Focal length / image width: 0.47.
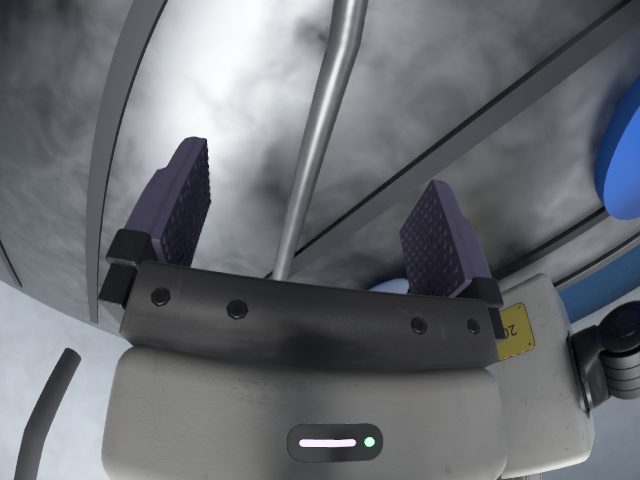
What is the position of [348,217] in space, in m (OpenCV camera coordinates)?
(0.030, -0.024, 0.313)

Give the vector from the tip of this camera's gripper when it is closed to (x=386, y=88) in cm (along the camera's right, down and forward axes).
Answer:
(5.3, -9.5, 7.7)

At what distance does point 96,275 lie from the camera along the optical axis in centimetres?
43.7

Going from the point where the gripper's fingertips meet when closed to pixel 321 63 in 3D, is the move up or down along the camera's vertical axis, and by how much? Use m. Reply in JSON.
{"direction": "up", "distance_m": 0.107}

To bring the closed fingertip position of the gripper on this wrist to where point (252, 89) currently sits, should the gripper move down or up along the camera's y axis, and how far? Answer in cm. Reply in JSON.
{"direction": "up", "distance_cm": 9.5}

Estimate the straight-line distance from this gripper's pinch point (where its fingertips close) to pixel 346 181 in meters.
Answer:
0.161

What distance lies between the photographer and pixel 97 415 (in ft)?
7.808

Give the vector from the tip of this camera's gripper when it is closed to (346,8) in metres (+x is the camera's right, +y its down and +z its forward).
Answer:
(0.018, -0.118, 0.014)

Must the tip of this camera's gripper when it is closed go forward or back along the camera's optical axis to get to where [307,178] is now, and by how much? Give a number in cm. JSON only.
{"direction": "forward", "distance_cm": 12.6}

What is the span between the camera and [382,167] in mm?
270

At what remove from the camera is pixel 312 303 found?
0.067 m

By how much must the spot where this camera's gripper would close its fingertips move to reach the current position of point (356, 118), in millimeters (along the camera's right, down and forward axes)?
(32, -77, 100)

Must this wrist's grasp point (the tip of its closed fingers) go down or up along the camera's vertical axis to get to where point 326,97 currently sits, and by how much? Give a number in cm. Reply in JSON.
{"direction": "up", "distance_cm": 7.8}

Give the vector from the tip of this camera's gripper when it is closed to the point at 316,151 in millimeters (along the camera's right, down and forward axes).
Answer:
(-1, -49, 103)

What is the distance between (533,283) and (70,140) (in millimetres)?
601

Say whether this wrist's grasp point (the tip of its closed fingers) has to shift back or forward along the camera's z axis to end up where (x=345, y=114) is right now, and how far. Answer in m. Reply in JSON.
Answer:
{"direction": "forward", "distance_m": 0.098}

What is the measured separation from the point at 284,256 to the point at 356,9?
0.269m

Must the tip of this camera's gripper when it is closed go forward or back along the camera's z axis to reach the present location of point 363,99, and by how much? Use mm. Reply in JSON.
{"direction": "forward", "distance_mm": 86}

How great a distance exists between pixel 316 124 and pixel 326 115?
0.011 m

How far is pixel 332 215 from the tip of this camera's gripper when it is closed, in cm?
19.4
